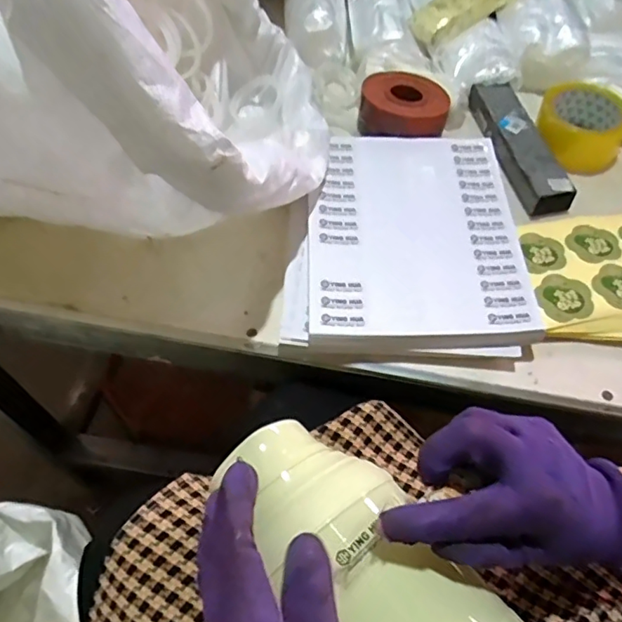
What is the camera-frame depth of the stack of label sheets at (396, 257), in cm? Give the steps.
Opposite edges: (282, 321), (544, 323)
True size parallel to the image plane ≈ 26.1 cm
Size in the image = √((544 − 282)² + (323 − 321)²) = 262 px
Focal length ≈ 550 px
Distance = focal length × true size / size in the image = 550 × 26.1 / 262 = 54.8 cm
